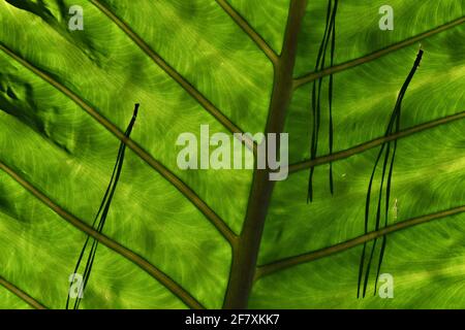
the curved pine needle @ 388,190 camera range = 65 cm
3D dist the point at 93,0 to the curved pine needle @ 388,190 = 24 cm
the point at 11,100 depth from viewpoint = 66 cm
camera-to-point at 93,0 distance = 64 cm
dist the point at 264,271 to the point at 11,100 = 21 cm
